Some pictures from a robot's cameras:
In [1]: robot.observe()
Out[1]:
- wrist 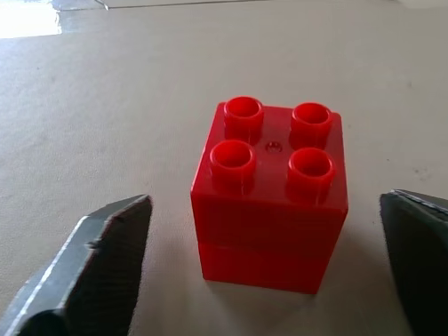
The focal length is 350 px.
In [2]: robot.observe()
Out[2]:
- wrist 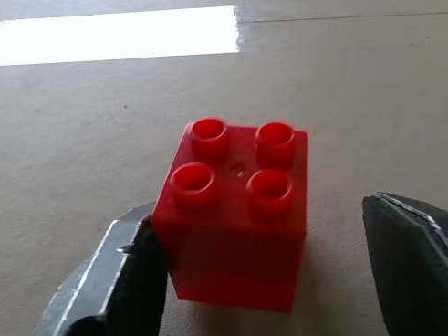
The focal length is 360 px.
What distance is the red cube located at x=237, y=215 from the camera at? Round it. 3 in
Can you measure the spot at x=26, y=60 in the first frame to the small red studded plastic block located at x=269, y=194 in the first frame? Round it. 6 in
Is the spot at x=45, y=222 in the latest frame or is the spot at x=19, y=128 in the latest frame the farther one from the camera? the spot at x=19, y=128 in the latest frame
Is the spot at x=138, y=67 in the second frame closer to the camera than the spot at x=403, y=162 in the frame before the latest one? no
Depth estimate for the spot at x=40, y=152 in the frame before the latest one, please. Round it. 5 in
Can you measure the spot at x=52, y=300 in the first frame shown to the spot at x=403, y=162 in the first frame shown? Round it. 4 in
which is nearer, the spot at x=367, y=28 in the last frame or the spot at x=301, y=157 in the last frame the spot at x=301, y=157 in the last frame
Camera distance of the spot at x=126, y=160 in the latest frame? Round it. 5 in
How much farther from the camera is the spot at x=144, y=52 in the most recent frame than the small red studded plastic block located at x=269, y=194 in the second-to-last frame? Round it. 5 in
